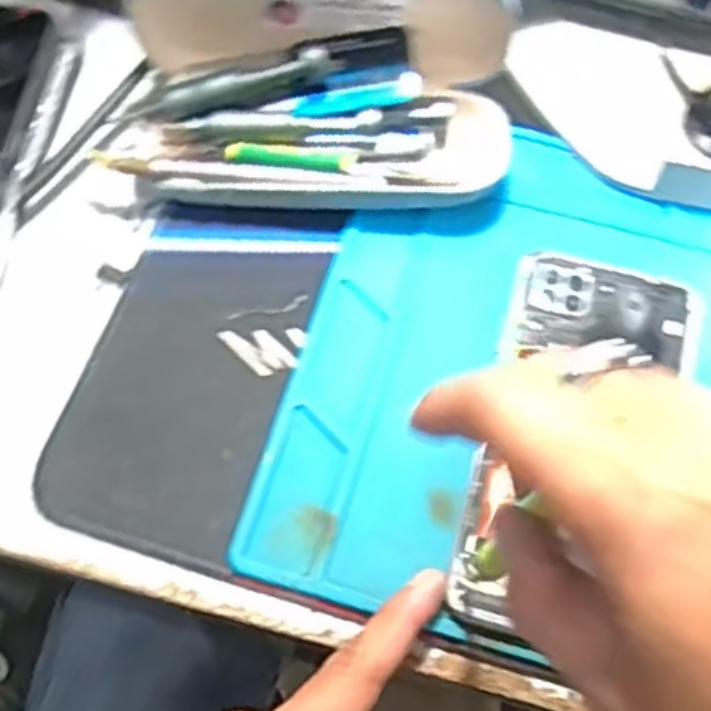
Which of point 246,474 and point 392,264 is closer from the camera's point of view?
point 246,474

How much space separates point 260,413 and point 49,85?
183 mm

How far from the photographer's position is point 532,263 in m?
0.389

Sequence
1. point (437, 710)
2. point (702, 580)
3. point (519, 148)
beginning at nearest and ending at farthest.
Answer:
point (702, 580), point (519, 148), point (437, 710)

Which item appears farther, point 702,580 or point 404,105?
point 404,105

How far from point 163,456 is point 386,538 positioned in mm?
91

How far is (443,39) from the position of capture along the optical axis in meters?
0.406

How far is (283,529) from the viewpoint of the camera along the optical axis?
0.345 metres

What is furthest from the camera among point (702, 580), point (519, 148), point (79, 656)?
point (79, 656)

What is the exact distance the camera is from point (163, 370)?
1.239 ft

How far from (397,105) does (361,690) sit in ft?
0.800

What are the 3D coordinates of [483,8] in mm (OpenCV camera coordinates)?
(54, -146, 393)

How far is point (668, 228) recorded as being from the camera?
409 millimetres

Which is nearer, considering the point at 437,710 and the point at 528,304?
the point at 528,304

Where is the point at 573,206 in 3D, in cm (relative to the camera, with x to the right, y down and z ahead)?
(9.6, -6.6, 41.3)

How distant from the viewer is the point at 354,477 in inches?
14.00

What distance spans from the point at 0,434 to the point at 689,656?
10.91 inches

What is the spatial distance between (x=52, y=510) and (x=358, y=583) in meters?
0.117

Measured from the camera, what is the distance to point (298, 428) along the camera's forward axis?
36.3 centimetres

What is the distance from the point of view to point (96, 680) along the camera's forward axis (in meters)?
0.502

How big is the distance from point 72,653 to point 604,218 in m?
0.364

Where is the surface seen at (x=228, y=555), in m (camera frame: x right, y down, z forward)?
(-0.046, 0.072, 0.339)

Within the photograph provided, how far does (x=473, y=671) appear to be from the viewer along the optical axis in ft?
1.084
